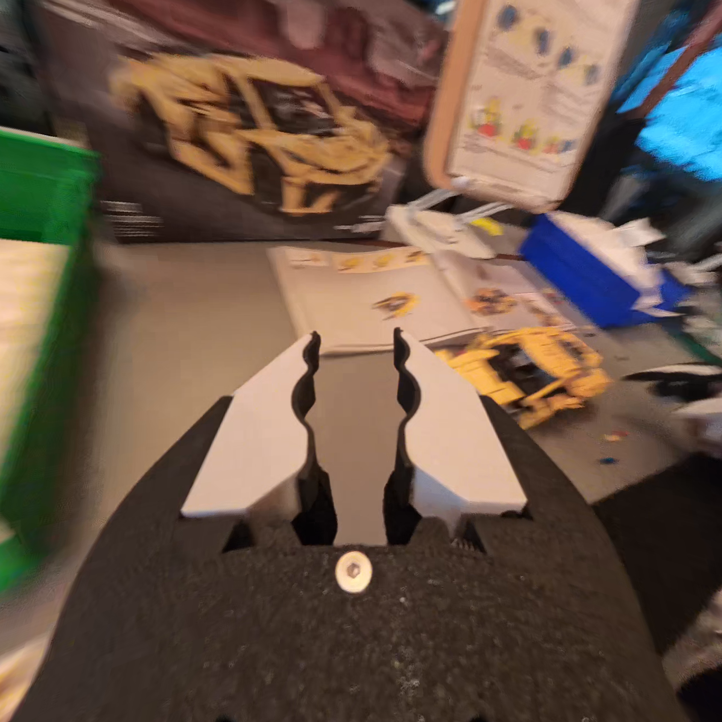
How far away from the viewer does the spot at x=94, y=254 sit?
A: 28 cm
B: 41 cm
A
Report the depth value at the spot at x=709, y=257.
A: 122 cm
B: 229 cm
B
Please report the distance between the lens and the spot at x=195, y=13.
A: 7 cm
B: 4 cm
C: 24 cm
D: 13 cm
C
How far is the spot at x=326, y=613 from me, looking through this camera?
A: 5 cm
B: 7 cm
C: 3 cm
A
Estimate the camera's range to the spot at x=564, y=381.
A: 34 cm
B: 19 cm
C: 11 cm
A
